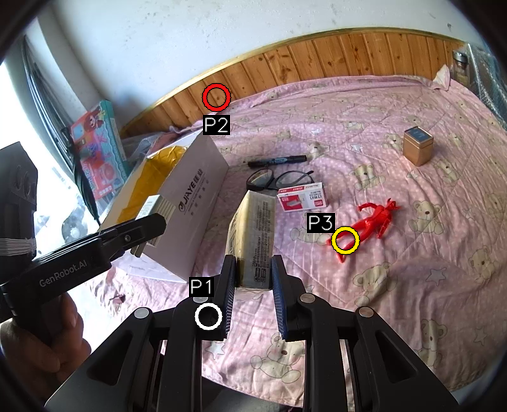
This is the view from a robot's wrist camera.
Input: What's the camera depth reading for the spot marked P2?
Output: approximately 71.6 centimetres
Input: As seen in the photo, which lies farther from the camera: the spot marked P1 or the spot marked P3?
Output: the spot marked P3
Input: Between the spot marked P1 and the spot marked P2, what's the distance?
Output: approximately 83.5 centimetres
